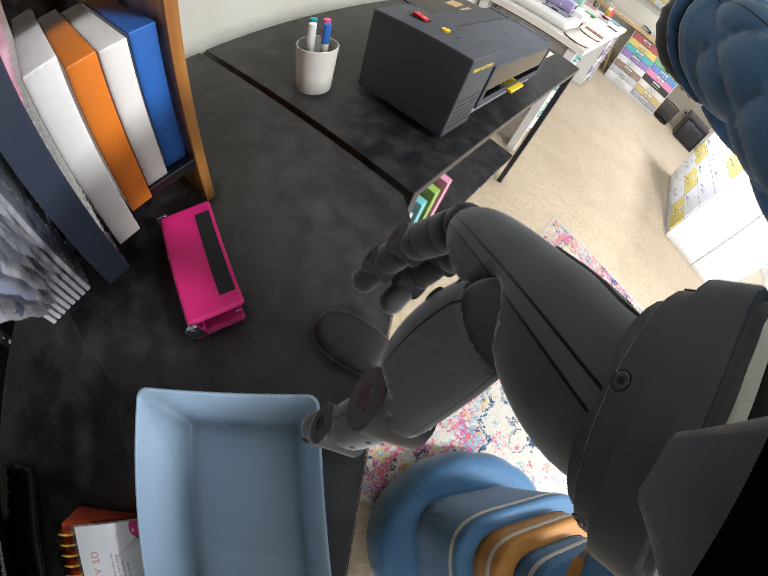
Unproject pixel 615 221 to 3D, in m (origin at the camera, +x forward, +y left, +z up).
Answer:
(1.831, -1.436, 0.413)

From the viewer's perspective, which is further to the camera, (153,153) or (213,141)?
(213,141)

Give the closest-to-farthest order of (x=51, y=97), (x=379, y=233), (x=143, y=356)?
1. (x=51, y=97)
2. (x=143, y=356)
3. (x=379, y=233)

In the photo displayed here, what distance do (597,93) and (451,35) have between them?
3448 millimetres

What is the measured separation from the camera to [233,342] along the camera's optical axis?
388 millimetres

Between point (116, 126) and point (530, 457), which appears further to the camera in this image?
point (530, 457)

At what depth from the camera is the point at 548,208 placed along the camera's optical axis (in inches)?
67.09

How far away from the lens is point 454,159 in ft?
1.970

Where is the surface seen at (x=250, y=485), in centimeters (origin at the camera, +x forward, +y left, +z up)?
(32.2, 14.5, -21.4)

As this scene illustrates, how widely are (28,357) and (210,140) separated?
448 mm

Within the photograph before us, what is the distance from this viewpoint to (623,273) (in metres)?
1.651

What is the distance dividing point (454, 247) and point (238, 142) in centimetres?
53.4

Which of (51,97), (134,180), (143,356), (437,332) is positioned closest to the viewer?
(437,332)

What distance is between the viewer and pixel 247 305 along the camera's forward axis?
1.347ft

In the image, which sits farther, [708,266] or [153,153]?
[708,266]

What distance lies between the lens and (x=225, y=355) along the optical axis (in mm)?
379

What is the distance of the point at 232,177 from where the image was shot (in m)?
0.485

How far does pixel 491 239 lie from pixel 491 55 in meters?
0.551

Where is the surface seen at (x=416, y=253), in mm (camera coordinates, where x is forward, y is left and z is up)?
(163, -15, 16)

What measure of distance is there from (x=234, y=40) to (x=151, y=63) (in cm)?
58.3

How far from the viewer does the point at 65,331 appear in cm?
33.2

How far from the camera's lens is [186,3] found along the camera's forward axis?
1.626 feet

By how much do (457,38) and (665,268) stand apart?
7.193ft
